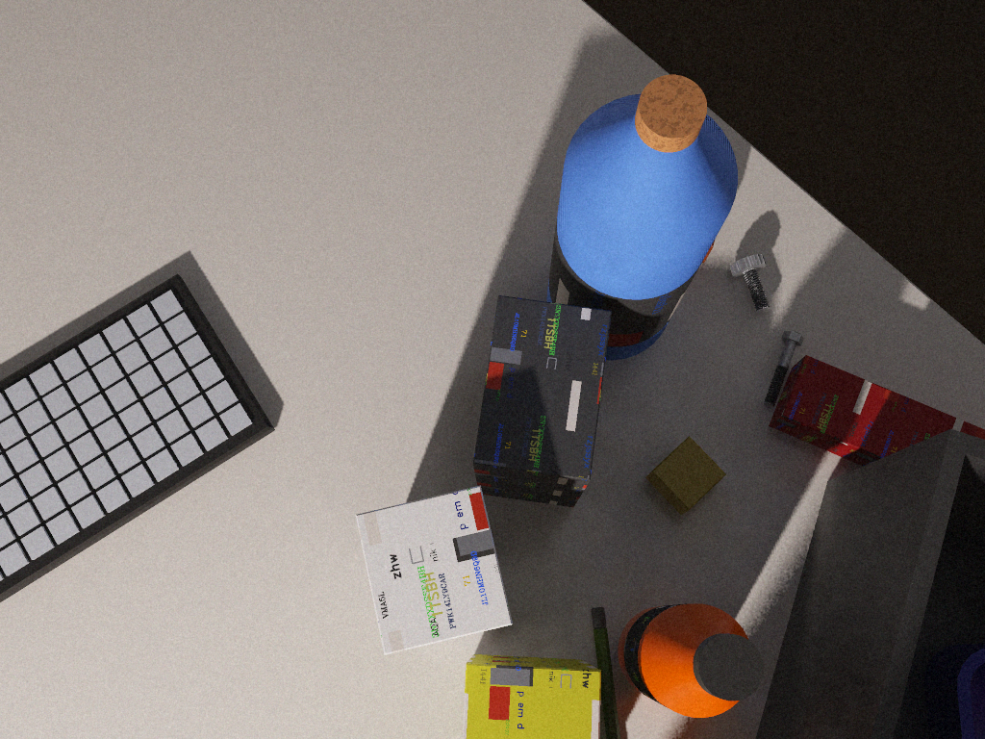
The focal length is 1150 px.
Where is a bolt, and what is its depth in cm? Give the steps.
Pixel: (783, 365)
Edges: (770, 406), (795, 331)
Size in the image = √((795 − 770)² + (406 − 331)²) = 79 px
Actual size ≈ 5.5 cm
Distance from the camera = focal length × actual size / size in the image = 1150 × 5.5 / 79 = 80.1 cm
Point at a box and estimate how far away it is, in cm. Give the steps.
Pixel: (433, 570)
Edges: (416, 501), (448, 639)
Size in the image = √((448 − 416)² + (639 − 501)²) = 142 px
Actual size ≈ 7.0 cm
Distance from the camera = focal length × actual size / size in the image = 1150 × 7.0 / 142 = 56.7 cm
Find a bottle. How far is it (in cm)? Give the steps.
Pixel: (641, 209)
Edges: (563, 172), (707, 251)
Size in the image = √((707 − 563)² + (251 − 172)²) = 164 px
Actual size ≈ 8.5 cm
Distance from the camera = focal length × actual size / size in the image = 1150 × 8.5 / 164 = 59.6 cm
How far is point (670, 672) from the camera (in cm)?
59.0
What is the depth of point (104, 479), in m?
0.77
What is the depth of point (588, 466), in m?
0.62
